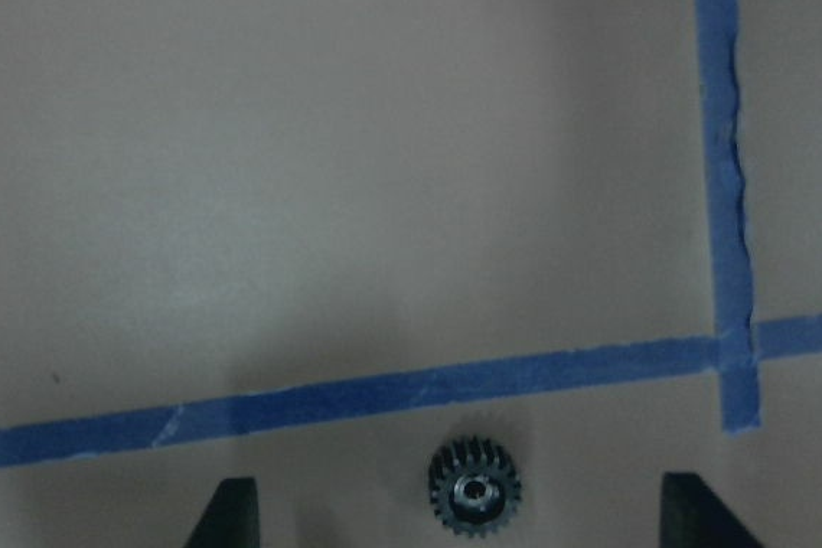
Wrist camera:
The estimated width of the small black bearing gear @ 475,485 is 2.1 centimetres.
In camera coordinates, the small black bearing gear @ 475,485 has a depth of 16.4 centimetres.
